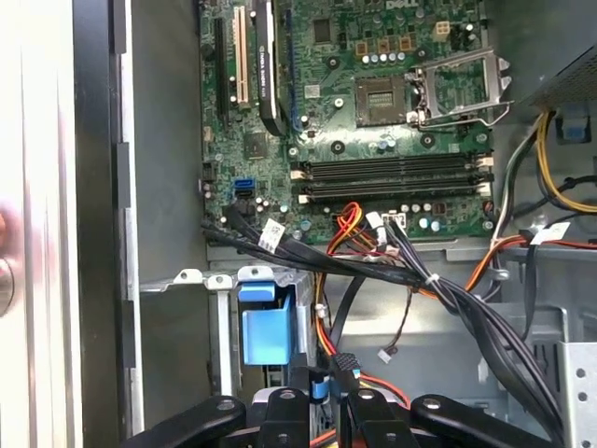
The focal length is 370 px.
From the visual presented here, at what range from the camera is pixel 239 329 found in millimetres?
186

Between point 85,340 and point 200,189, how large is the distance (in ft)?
0.557

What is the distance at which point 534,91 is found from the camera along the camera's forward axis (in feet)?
0.818

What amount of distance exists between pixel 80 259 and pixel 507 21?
1.082 feet

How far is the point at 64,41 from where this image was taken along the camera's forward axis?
374 mm

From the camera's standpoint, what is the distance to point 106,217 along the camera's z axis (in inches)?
6.81

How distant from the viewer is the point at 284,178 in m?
0.323

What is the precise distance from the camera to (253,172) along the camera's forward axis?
1.073ft

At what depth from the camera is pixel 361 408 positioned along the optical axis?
10.5cm

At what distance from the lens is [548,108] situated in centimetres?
28.0

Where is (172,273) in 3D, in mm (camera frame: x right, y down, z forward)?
(-85, 31, 254)

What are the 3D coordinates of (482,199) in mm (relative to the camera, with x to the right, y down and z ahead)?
(154, -24, 304)

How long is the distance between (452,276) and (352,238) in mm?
118

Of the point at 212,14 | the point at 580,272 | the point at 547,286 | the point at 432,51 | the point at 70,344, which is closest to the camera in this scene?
the point at 580,272

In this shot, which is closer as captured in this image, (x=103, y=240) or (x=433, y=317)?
(x=103, y=240)

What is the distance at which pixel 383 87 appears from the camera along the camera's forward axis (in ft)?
1.035

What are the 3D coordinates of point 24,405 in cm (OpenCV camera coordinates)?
(-27.3, 17.8, 36.8)

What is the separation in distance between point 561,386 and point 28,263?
44.5cm

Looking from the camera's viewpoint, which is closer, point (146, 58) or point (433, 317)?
point (146, 58)

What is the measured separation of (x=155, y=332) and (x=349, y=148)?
0.208 metres

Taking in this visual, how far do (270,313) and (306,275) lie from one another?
0.193 ft

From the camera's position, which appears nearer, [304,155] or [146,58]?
[146,58]

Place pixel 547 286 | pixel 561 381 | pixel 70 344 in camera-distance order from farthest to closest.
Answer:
pixel 70 344 > pixel 547 286 > pixel 561 381
